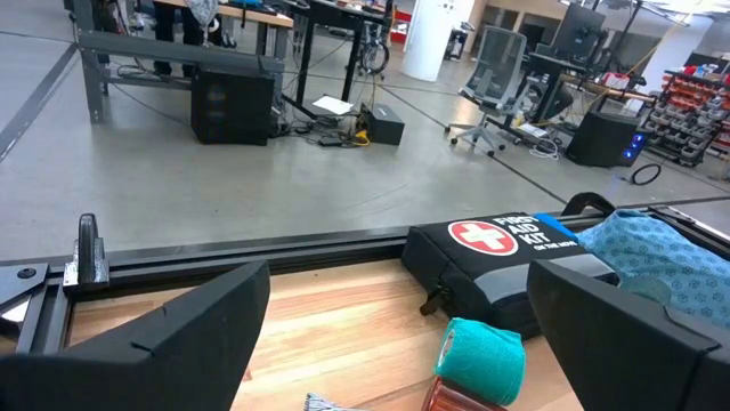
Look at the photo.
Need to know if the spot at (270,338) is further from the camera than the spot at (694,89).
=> No.
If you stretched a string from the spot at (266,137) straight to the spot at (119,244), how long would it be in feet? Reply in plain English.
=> approx 4.7 feet
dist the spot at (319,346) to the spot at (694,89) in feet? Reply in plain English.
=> roughly 21.3 feet
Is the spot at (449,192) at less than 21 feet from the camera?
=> Yes.
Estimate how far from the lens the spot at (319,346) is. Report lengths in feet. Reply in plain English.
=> Its depth is about 0.9 feet.
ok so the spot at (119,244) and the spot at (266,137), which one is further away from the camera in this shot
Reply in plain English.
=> The spot at (266,137) sits farther back.
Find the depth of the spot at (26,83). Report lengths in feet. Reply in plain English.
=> 8.8 feet or so.
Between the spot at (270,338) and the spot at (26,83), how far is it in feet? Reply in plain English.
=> Estimated: 11.7 feet.
